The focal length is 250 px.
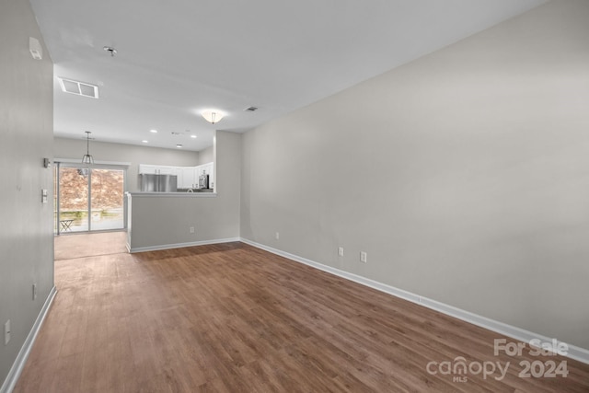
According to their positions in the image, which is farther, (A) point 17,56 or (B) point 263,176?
(B) point 263,176

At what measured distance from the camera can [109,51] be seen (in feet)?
8.88

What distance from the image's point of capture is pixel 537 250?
204 centimetres

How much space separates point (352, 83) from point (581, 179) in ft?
8.39

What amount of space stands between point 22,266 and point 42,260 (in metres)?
0.78

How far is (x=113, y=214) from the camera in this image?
7652 mm

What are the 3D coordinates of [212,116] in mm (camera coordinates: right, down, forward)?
(-1532, -1489, 4602)

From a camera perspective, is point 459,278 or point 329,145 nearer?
point 459,278

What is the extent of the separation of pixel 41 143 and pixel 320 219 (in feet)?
11.2

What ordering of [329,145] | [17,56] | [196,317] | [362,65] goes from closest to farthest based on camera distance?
1. [17,56]
2. [196,317]
3. [362,65]
4. [329,145]

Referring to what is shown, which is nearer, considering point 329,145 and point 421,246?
point 421,246

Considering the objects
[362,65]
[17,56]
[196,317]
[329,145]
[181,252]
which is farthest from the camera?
[181,252]

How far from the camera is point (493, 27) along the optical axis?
227cm

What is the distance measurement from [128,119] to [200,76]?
284cm

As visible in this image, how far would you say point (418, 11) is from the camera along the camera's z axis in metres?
2.10

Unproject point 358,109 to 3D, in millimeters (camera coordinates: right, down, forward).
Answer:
(899, -1229, 3477)

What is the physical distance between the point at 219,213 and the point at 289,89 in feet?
11.7

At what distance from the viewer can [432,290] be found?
269 cm

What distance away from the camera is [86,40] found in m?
2.54

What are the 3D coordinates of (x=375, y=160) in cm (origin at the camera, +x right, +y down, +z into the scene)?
(107, -47, 326)

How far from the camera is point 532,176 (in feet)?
6.77

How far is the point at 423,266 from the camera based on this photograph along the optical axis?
9.05 ft

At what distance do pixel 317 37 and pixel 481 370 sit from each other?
3.11 meters
